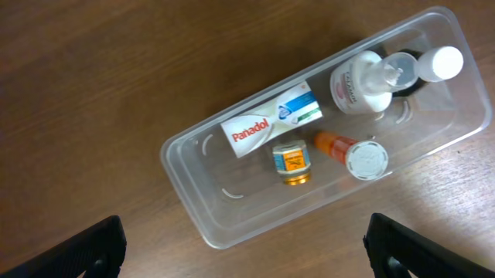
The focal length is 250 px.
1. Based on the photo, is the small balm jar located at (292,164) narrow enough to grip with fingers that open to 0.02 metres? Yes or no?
no
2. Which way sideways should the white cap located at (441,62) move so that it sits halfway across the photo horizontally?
left
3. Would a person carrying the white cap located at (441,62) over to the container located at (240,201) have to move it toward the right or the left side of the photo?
left
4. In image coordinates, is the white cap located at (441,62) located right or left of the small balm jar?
right
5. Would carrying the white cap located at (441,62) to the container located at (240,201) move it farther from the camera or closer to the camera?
farther
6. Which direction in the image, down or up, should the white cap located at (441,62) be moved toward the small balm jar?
down
